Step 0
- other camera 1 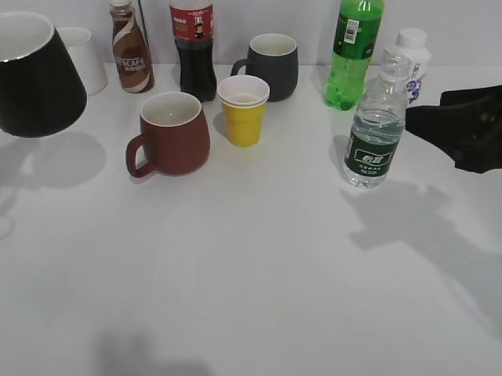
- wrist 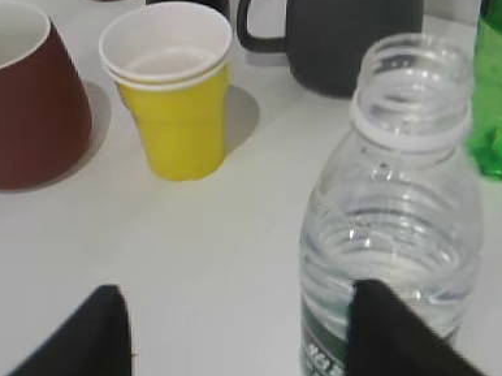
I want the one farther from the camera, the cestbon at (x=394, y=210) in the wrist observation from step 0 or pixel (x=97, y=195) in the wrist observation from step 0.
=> pixel (x=97, y=195) in the wrist observation from step 0
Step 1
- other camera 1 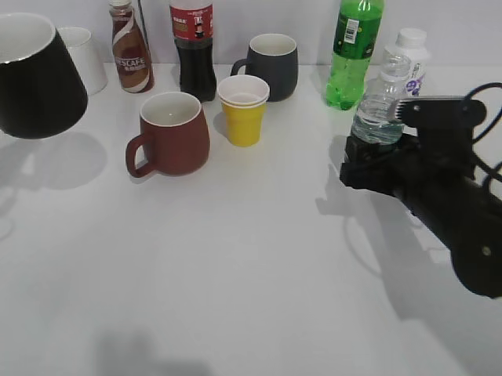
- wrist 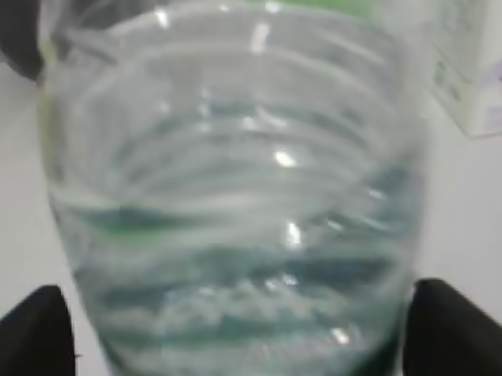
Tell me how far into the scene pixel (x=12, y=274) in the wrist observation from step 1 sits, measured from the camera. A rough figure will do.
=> about 9 in
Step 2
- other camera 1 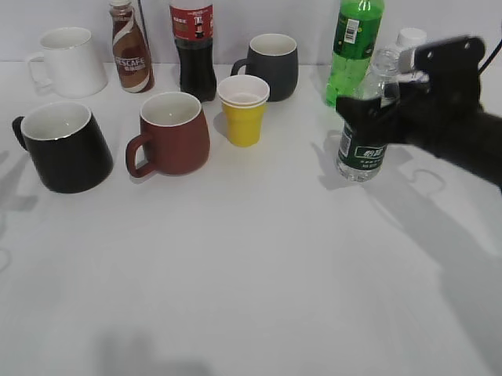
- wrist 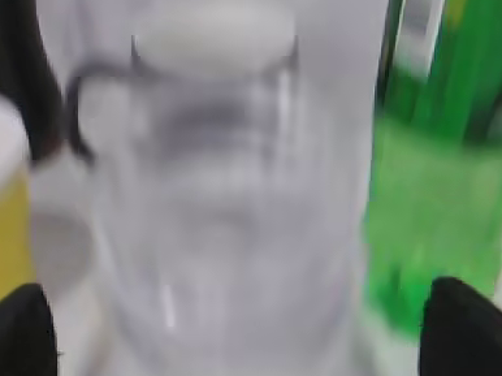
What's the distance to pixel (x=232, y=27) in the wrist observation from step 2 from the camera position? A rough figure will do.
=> about 13 in
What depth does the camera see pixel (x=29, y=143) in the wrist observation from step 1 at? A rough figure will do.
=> about 11 in
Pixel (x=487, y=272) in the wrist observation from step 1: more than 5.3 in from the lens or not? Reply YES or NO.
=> YES
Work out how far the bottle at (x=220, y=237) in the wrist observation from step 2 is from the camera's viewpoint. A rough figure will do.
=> about 12 in
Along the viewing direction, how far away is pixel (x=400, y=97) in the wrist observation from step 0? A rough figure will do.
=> about 7 in
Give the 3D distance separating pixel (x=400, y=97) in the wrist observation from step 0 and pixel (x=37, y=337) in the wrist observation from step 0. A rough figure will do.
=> about 9 in
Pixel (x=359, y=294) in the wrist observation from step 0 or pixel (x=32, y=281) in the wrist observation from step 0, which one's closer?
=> pixel (x=359, y=294) in the wrist observation from step 0
